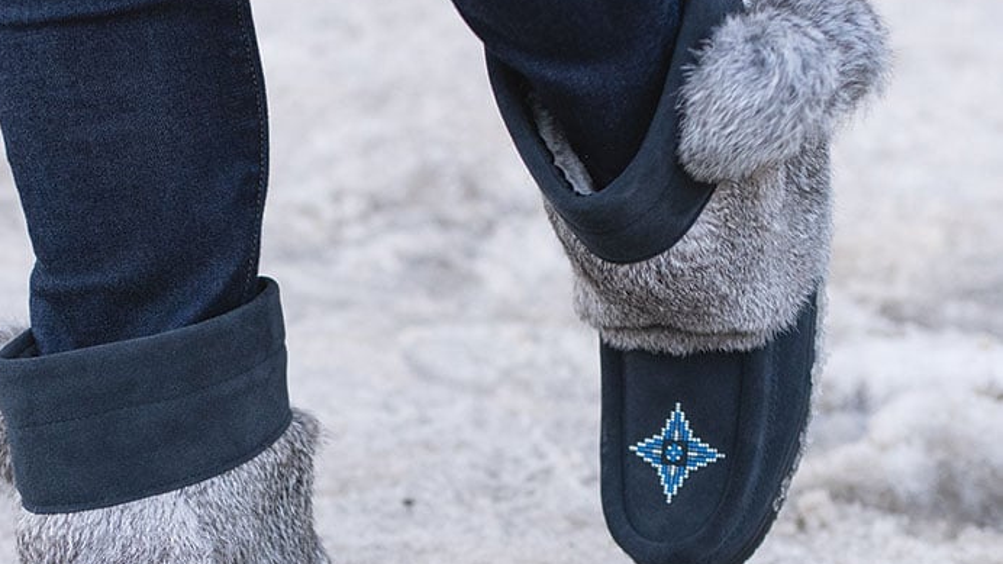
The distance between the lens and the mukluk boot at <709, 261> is 1003 mm.
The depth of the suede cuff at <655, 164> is 958 mm.
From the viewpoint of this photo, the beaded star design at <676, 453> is 1090 mm away.
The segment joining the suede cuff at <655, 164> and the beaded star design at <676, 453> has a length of 184 mm.
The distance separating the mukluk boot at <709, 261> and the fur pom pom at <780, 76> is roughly 91 mm.
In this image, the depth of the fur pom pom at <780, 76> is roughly 966 mm.
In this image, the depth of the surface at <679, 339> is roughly 1068 mm.
